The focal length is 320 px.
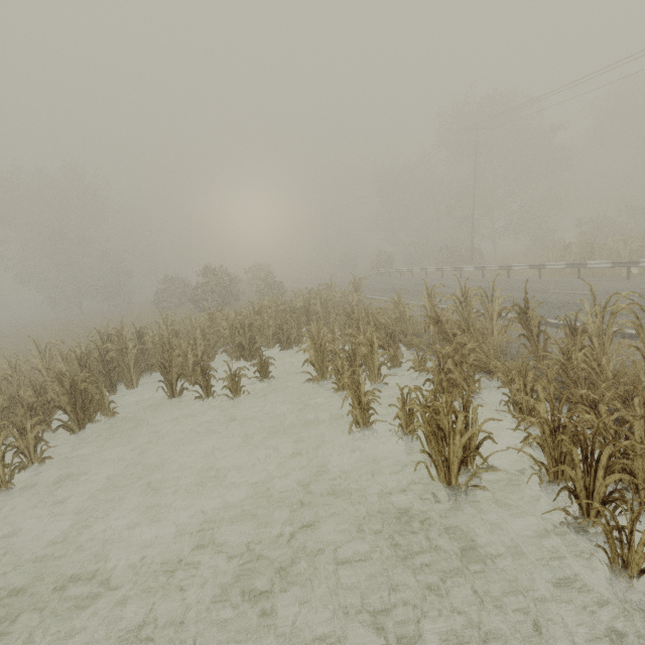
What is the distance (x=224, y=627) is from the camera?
3451 mm

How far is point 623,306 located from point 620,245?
14646 millimetres

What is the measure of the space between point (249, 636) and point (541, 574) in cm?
318

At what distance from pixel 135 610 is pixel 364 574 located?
8.89ft

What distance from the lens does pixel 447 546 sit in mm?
3984

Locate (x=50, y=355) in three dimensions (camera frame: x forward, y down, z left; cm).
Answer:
(1012, 103, 852)

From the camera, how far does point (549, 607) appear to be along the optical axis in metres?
3.20

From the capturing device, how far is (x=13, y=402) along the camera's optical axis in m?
7.92

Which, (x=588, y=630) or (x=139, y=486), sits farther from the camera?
(x=139, y=486)

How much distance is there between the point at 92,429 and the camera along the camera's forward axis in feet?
26.5

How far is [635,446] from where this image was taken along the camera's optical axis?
3660 millimetres

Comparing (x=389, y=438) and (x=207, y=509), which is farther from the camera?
(x=389, y=438)

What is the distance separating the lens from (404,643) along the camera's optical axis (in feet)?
10.1

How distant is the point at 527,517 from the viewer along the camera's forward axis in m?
4.22

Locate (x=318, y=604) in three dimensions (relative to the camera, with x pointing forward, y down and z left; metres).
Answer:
(3.54, 3.09, 0.04)

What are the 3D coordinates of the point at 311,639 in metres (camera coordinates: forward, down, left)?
(3.22, 3.17, 0.11)

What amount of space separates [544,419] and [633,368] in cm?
394

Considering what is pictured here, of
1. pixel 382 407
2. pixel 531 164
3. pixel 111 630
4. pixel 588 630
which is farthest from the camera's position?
pixel 531 164

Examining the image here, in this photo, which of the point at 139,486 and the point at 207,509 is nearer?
the point at 207,509

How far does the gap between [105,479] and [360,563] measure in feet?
17.2

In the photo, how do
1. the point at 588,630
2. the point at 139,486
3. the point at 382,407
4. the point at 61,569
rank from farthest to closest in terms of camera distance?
the point at 382,407 → the point at 139,486 → the point at 61,569 → the point at 588,630

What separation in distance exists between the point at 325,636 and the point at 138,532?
3335 millimetres
